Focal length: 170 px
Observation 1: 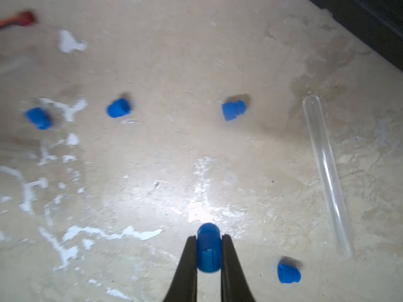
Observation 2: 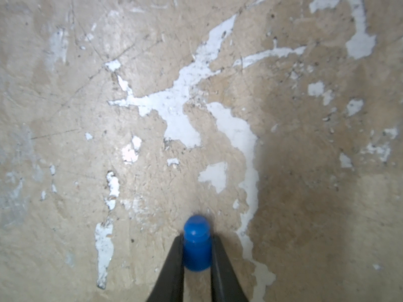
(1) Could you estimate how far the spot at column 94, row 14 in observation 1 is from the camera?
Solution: 7 inches
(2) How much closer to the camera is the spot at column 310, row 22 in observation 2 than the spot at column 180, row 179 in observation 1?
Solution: 4 inches
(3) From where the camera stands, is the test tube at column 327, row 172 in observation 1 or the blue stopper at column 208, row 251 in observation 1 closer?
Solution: The blue stopper
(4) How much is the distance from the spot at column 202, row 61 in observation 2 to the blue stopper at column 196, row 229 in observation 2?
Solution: 3 inches
